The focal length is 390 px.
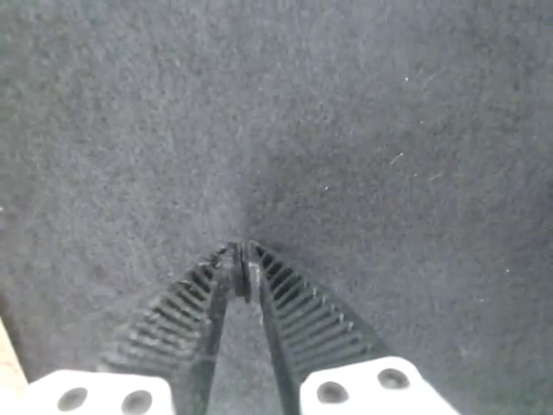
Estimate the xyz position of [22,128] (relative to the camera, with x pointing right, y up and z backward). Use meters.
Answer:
(-0.077, 0.023, -0.122)

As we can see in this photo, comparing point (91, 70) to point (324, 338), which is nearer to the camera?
point (324, 338)

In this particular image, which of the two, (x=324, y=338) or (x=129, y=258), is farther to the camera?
(x=129, y=258)

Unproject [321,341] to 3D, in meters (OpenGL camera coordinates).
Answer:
(0.011, -0.030, -0.085)

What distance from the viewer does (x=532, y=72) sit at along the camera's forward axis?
0.364ft

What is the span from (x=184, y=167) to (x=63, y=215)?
4.3 cm

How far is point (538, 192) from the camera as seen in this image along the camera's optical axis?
0.391 feet

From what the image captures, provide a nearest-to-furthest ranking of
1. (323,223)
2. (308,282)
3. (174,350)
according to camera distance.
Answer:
(174,350), (308,282), (323,223)

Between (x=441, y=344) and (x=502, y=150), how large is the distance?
6.6 cm

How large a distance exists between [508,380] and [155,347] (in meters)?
0.122

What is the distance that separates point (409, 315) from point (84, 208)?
0.112m

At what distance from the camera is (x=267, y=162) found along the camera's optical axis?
12.1 cm

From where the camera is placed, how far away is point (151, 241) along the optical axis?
0.422 feet

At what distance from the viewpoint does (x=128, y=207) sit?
4.96 inches

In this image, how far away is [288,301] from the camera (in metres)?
0.098

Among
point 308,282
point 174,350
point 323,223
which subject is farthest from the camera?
point 323,223

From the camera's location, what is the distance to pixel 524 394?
137 millimetres

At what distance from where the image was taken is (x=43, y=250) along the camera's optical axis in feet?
0.430

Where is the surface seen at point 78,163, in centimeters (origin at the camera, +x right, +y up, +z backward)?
(-6.1, 1.2, -12.3)

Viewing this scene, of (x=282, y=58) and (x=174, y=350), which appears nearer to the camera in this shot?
(x=174, y=350)

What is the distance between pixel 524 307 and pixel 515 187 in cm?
4.1

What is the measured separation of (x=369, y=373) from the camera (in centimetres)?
7.5

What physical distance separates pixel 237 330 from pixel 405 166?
7.8cm
